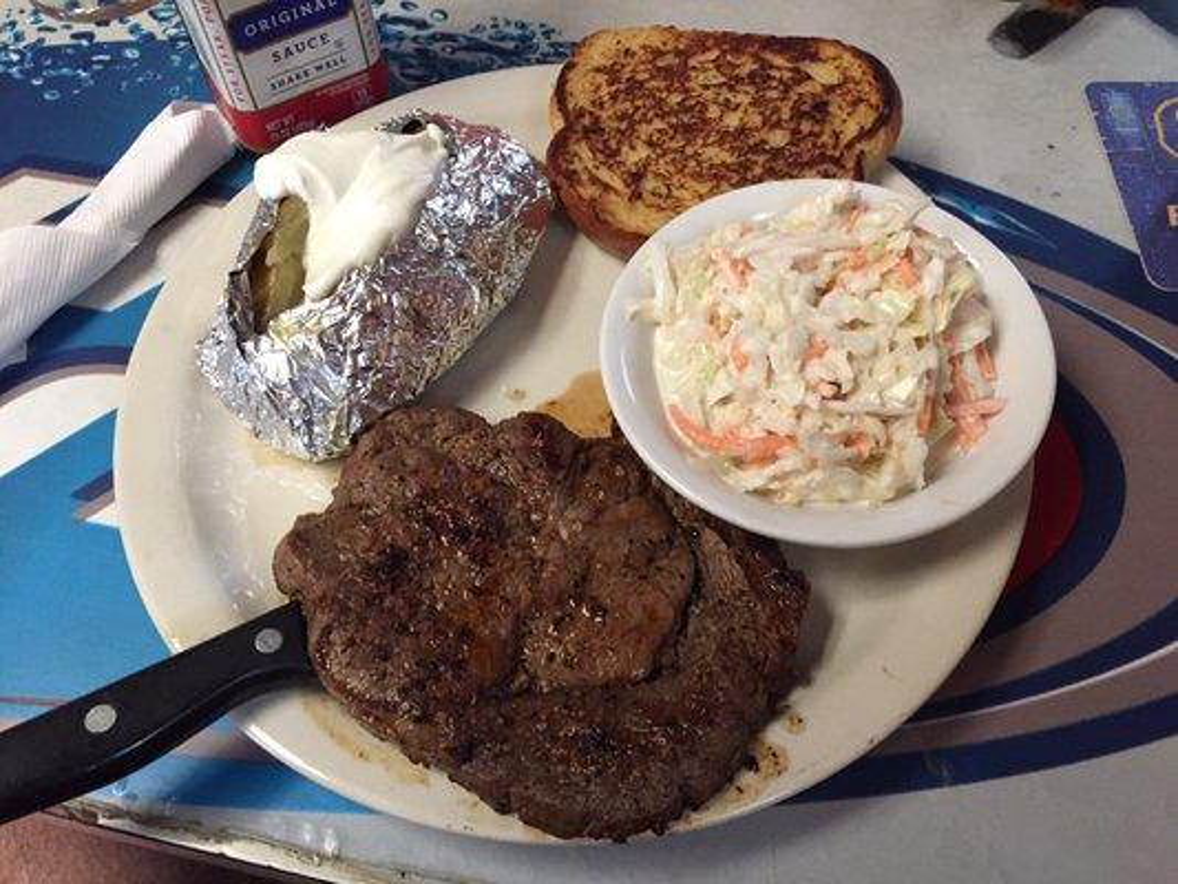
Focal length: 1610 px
Q1. How far does the toasted garlic bread located at (708, 120) lie from the point of view of this shot (cm)?
A1. 57.1 centimeters

Q2. What's the camera's distance to the grilled ribeye steak (cm)?
A2. 45.0 centimeters

Q3. how far between the grilled ribeye steak located at (544, 617) and the white bowl located at (805, 520)
[cm]
A3. 8.0 centimeters

Q4. Would the point at (1079, 299) be farther from the viewpoint than the point at (1026, 688)? Yes or no?
A4. yes

Q5. Checking: how far is the white bowl from my camera right now (cm)?
A5. 46.0 centimeters

